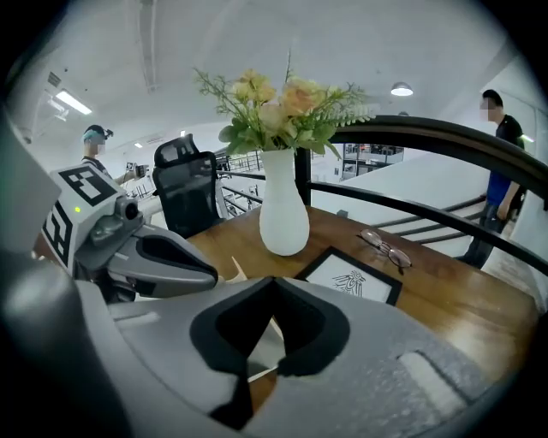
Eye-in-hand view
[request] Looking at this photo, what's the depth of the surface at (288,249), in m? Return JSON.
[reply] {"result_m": 0.235}
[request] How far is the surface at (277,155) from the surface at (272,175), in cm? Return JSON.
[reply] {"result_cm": 3.4}
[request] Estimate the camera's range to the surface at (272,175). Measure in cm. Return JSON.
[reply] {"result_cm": 20.1}
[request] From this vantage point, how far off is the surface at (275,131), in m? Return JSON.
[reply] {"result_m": 0.147}
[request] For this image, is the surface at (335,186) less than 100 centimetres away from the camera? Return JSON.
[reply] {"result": true}
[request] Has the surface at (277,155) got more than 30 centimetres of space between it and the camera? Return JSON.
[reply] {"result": false}
